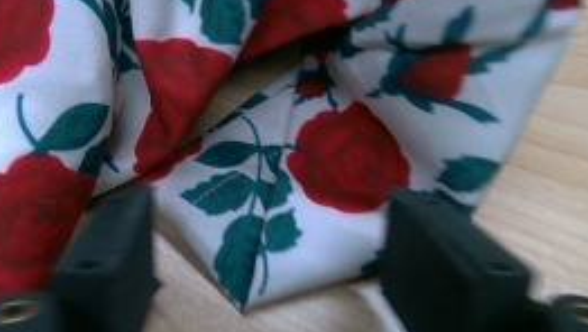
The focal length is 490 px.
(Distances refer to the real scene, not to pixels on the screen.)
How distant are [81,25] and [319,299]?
79 millimetres

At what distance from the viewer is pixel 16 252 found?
0.086 metres

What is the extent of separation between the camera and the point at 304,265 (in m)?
0.110

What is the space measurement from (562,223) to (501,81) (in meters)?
0.051

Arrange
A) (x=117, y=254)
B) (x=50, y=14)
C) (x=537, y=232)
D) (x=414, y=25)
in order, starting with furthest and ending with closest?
1. (x=537, y=232)
2. (x=414, y=25)
3. (x=50, y=14)
4. (x=117, y=254)

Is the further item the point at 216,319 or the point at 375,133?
the point at 375,133

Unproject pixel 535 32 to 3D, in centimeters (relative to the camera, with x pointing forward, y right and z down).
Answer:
(10.6, 4.7, -2.6)

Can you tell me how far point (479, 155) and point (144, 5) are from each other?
0.078 meters

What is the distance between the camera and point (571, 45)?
0.571 ft

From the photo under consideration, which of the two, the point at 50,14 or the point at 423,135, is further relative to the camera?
the point at 423,135

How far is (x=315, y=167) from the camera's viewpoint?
0.411 ft

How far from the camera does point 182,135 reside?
111 millimetres

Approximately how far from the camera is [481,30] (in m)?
0.107

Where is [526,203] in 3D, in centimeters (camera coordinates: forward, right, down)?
(13.8, 6.1, 1.0)

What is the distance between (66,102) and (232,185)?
0.044 m

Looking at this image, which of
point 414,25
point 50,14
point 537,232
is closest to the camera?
point 50,14

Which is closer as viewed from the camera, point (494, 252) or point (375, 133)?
point (494, 252)

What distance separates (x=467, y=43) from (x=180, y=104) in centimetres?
6.2

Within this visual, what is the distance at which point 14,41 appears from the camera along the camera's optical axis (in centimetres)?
9.2

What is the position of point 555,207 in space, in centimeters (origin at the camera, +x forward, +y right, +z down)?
(13.9, 6.8, 1.1)

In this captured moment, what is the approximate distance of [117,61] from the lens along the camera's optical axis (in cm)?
10.5

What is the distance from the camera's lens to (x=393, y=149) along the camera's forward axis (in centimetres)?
12.5
